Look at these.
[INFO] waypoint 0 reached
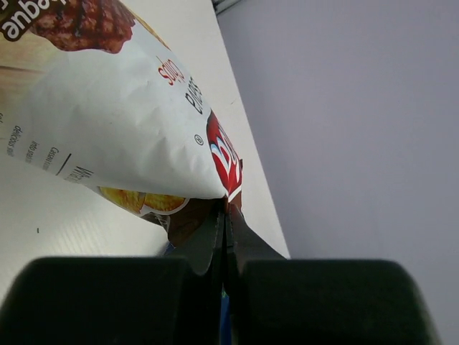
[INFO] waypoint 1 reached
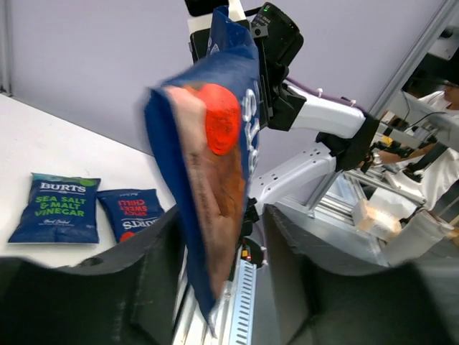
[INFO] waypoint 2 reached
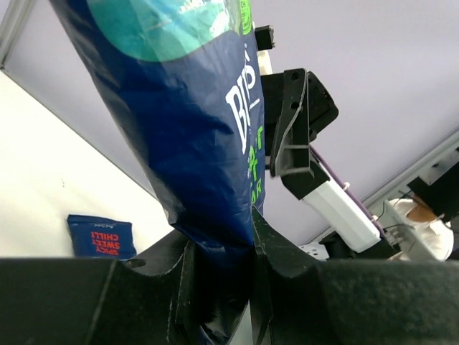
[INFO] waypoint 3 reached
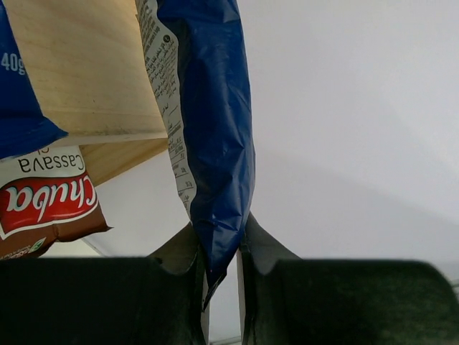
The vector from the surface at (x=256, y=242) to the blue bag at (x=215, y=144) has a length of 4 centimetres.
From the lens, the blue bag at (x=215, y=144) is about 10 centimetres away.
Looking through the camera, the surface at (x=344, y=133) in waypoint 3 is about 48 centimetres away.
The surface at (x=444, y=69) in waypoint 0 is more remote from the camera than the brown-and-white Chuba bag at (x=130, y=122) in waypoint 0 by 38 centimetres.
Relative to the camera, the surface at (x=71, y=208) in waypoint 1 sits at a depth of 53 centimetres.
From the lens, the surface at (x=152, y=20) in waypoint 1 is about 71 centimetres away.
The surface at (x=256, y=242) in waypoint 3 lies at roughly 9 centimetres from the camera.
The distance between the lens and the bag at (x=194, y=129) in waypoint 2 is 7 centimetres.
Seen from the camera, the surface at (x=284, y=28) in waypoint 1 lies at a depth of 33 centimetres.
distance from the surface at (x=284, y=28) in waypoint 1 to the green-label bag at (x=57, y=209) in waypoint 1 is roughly 49 centimetres
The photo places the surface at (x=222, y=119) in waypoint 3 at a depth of 10 centimetres.
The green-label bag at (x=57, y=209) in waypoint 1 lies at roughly 51 centimetres from the camera.
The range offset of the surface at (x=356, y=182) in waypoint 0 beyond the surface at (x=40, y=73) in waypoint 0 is 50 centimetres.
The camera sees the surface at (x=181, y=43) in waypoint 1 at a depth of 73 centimetres.
